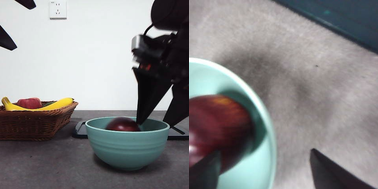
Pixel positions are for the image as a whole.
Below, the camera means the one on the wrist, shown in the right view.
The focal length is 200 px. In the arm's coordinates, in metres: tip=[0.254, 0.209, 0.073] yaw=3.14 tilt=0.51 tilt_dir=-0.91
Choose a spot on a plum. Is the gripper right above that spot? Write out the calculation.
Plum: pixel (204, 132)
Where the gripper would land: (283, 144)
Error right in the picture ≈ -0.034 m
Error up in the picture ≈ 0.015 m
Picture right, in the arm's axes = (cos(yaw), sin(yaw)) = (cos(3.14), sin(3.14)) = (-1.000, 0.002)
Picture up, in the arm's axes = (-sin(yaw), cos(yaw)) = (-0.002, -1.000)
Move = error right · picture right + error up · picture up = -0.034 · (-1.000, 0.002) + 0.015 · (-0.002, -1.000) = (0.034, -0.015) m
New position = tip + move = (0.254, 0.209) + (0.034, -0.015) = (0.288, 0.194) m
Length of the move = √(0.034² + (-0.015)²) = 0.037 m
Lined up (within 0.02 m)? 0.037 ≥ 0.02, so no
